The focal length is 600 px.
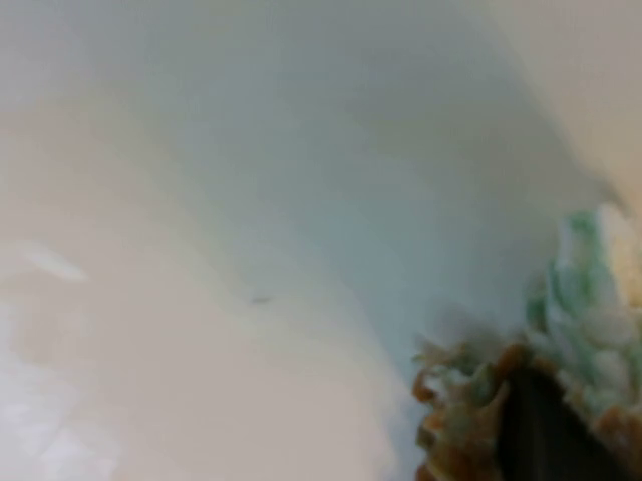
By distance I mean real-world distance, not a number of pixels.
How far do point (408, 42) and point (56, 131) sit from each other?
0.225ft

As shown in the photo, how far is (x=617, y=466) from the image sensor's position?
0.083m

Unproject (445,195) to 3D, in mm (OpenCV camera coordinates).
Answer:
(25, -10, 116)

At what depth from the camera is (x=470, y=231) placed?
11.8 cm

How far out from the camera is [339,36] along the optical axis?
111 mm

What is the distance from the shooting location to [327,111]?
0.114 metres

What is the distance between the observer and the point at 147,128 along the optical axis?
116 mm

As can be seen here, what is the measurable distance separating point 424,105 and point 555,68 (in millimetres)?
24

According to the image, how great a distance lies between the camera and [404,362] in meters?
0.125

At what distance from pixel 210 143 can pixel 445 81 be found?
0.149 feet

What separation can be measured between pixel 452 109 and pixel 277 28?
0.116 feet

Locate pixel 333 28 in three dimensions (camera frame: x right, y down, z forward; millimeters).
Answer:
(4, -40, 110)

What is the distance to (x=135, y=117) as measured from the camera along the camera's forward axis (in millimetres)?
116

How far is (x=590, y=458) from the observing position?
3.20 inches

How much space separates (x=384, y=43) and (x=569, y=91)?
3.5 cm

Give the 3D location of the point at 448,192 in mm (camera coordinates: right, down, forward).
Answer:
(26, -10, 116)

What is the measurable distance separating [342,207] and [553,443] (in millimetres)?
55

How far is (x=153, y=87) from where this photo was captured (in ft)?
0.375
